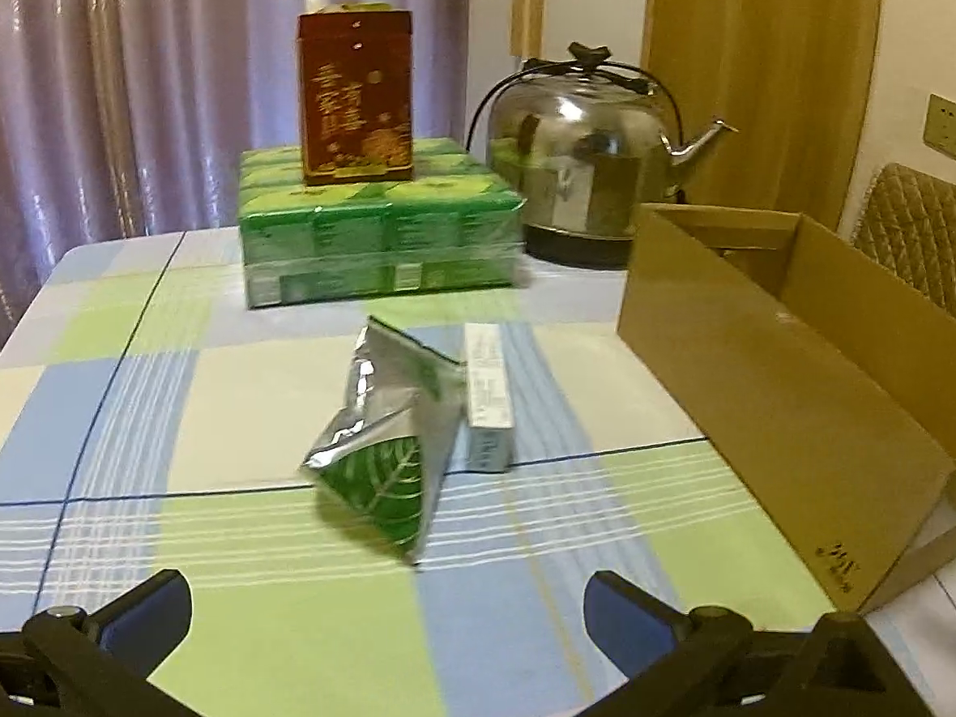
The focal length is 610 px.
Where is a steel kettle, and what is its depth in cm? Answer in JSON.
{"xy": [578, 134], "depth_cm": 57.9}
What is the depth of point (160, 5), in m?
1.103
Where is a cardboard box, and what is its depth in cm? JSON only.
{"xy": [834, 386], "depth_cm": 28.1}
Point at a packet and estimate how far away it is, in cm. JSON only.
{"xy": [384, 449], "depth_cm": 34.5}
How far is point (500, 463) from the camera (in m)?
0.389
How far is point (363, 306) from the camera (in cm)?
56.1
